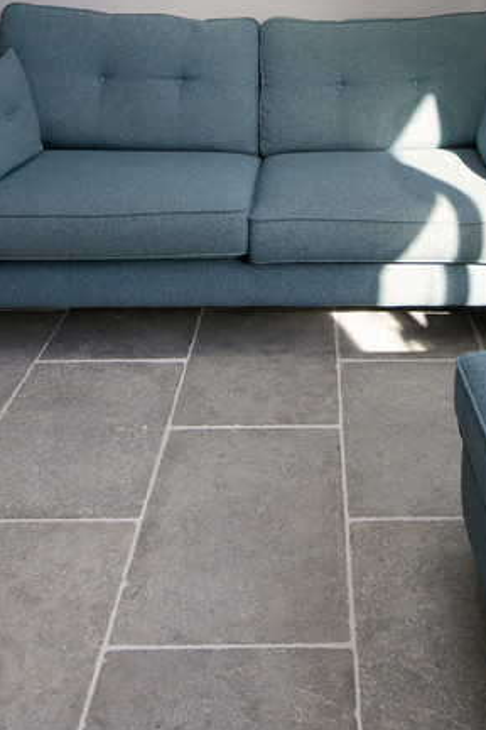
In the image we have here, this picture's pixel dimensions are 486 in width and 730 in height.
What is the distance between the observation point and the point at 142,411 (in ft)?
7.98

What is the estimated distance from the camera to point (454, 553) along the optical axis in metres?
1.90

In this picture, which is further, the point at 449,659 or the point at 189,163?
the point at 189,163

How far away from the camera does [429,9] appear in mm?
3338

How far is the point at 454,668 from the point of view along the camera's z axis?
5.36 ft

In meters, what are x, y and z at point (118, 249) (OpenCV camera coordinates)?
(-0.33, -0.31, 2.60)

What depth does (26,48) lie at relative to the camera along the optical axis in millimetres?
3155

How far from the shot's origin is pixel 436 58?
309cm

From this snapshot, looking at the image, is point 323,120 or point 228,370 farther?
point 323,120

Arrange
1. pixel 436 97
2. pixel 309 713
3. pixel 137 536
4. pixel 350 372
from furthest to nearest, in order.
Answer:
1. pixel 436 97
2. pixel 350 372
3. pixel 137 536
4. pixel 309 713

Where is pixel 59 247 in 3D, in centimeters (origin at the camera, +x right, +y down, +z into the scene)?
(-48, -31, 259)

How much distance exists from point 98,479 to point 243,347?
74 cm

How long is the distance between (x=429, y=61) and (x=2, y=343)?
5.24 feet

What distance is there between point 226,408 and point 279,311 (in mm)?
641

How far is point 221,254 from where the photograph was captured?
8.57 feet

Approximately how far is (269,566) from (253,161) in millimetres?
1549

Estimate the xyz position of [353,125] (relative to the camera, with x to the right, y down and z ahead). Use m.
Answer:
(0.36, -0.77, 3.11)

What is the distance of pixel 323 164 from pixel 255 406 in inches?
34.2

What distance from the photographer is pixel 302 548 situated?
6.28 ft

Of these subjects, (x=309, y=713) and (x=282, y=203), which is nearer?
(x=309, y=713)

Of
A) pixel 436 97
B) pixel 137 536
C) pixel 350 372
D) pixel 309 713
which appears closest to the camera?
pixel 309 713

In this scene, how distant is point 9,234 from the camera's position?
257 cm

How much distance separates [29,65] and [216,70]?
621 millimetres
